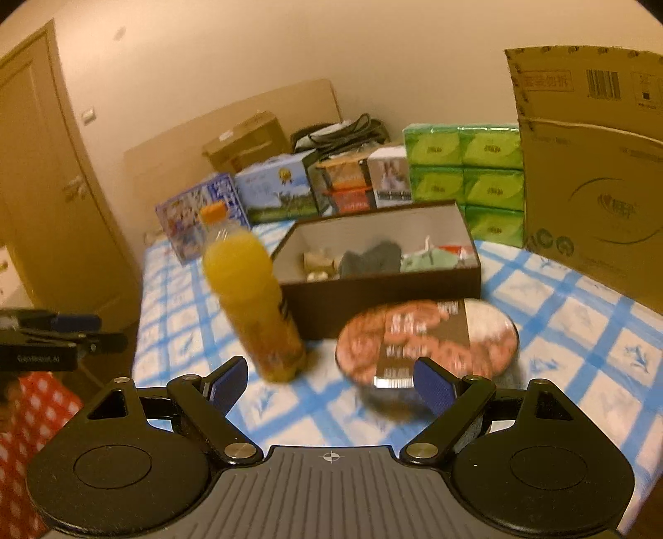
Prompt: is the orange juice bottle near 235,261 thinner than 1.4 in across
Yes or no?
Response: No.

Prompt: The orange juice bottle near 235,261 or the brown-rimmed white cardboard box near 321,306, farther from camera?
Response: brown-rimmed white cardboard box

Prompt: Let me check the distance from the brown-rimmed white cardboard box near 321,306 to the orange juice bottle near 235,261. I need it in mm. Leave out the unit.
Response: 152

